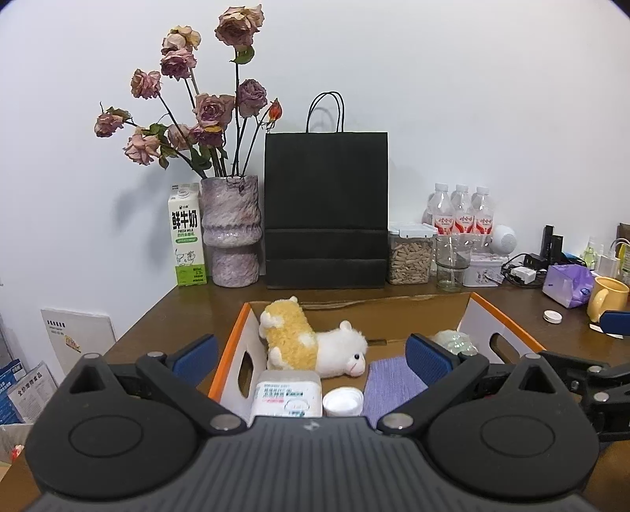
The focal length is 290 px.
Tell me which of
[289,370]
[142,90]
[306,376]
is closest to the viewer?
[306,376]

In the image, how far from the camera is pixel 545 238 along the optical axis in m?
0.695

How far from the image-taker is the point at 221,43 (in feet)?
1.873

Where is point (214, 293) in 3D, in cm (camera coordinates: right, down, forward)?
(-20.9, 6.2, 60.5)

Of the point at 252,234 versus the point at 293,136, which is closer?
the point at 293,136

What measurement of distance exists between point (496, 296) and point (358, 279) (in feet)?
1.027

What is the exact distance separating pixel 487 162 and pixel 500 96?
0.209 meters

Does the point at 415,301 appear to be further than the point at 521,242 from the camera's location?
No

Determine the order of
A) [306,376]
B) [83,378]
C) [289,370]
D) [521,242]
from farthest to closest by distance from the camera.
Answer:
[521,242] > [289,370] > [306,376] > [83,378]

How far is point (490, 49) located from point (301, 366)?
915 millimetres

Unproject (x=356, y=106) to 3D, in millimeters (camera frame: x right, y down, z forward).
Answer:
(106, -375, 624)

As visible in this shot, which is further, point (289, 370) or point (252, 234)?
point (252, 234)

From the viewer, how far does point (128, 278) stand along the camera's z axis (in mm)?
755

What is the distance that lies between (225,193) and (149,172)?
0.974 ft

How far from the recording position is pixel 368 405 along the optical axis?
0.279m

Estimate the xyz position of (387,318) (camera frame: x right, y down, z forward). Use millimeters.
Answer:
(105, 76, 399)

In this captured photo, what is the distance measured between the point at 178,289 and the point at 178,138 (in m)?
0.339

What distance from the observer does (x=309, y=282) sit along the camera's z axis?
2.040 ft

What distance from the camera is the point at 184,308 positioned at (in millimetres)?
528

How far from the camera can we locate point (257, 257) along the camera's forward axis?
0.664m

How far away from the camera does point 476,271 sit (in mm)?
597

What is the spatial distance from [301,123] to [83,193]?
0.689 metres

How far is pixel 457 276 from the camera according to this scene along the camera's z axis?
601mm
